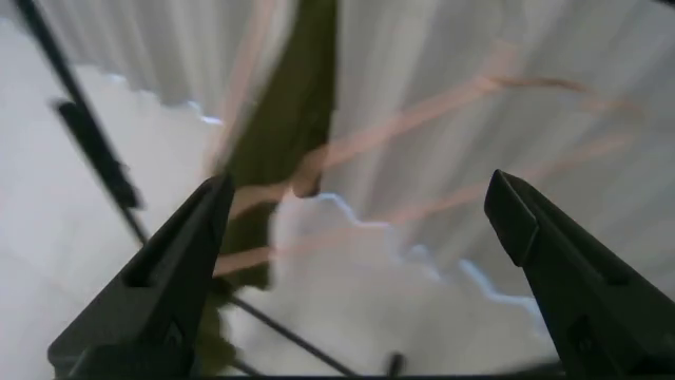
farther item, the point at (151, 116) vs the point at (85, 184): The point at (151, 116).
farther of the point at (399, 229) and the point at (620, 45): The point at (399, 229).
the point at (620, 45) / the point at (427, 279) distance: 88 cm.
viewer distance to the point at (437, 310): 118 cm.
